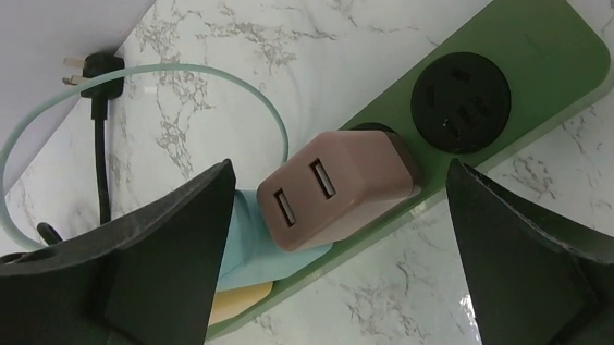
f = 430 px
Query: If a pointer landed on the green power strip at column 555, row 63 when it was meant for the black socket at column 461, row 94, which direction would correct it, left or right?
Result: left
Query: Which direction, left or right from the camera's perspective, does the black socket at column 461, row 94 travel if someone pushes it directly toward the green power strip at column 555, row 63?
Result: right
